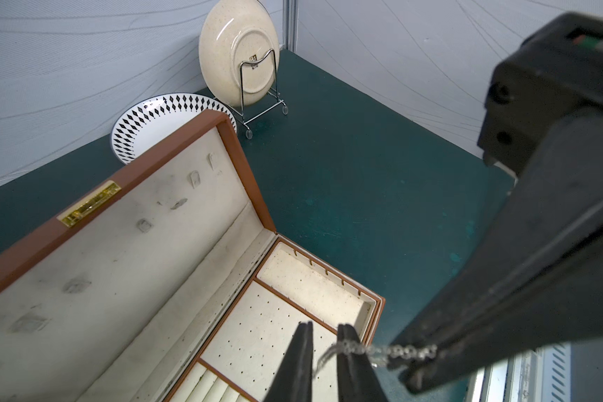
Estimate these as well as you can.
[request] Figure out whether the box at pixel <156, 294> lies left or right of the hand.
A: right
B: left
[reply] B: left
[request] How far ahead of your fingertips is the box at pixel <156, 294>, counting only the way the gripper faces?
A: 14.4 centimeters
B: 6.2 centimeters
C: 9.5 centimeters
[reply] C: 9.5 centimeters
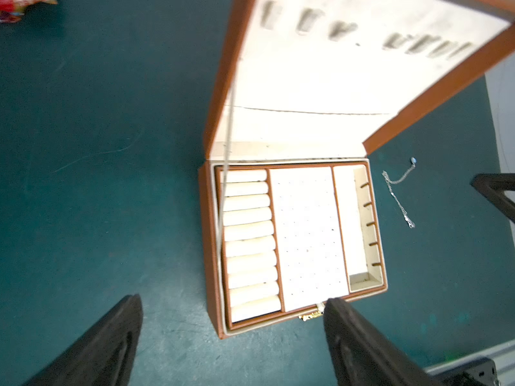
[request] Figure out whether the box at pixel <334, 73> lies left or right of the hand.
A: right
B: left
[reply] A: right
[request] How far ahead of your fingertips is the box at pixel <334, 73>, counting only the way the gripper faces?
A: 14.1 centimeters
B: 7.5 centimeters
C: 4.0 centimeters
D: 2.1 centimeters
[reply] A: 14.1 centimeters
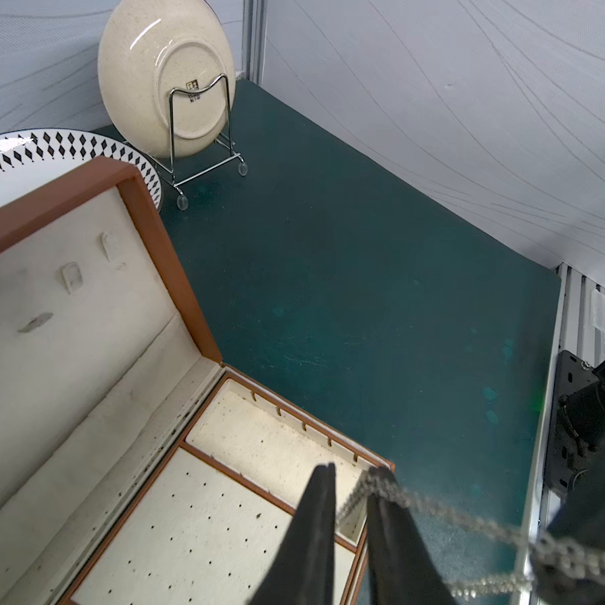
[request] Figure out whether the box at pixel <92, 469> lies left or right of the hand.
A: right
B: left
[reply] B: left
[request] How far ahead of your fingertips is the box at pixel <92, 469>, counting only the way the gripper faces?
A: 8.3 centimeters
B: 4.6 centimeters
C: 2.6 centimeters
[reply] A: 8.3 centimeters
